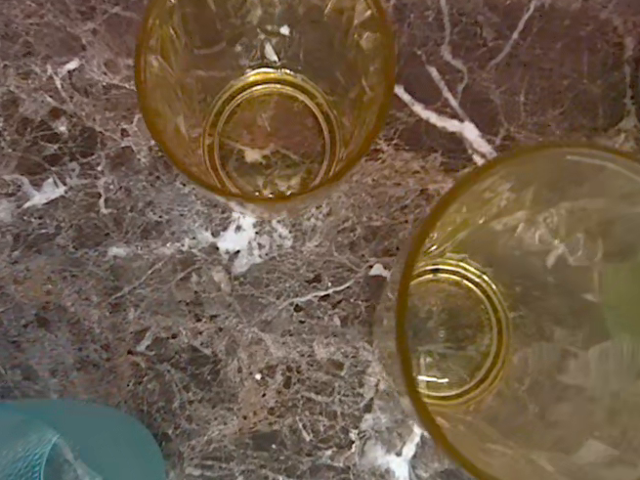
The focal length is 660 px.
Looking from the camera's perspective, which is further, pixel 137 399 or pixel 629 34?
pixel 629 34

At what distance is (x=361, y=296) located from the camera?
0.980 feet

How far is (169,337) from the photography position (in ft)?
0.956

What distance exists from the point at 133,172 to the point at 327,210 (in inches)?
3.55

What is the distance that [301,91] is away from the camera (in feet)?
1.012

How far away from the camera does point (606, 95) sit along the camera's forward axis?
1.045 ft

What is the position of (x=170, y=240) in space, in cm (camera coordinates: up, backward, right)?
(-0.1, -29.8, -6.9)

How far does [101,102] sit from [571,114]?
216mm

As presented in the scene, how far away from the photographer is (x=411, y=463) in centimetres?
28.8

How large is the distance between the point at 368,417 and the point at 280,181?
0.108 m

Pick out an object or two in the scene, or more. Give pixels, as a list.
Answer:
- ribbed amber glass (260, 67)
- yellow glass (568, 322)

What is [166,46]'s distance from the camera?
23.1cm

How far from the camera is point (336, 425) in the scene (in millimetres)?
289

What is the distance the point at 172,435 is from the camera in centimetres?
28.5

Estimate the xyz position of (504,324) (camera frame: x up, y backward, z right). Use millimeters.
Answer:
(-36, -298, 82)

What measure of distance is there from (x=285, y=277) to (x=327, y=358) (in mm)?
39
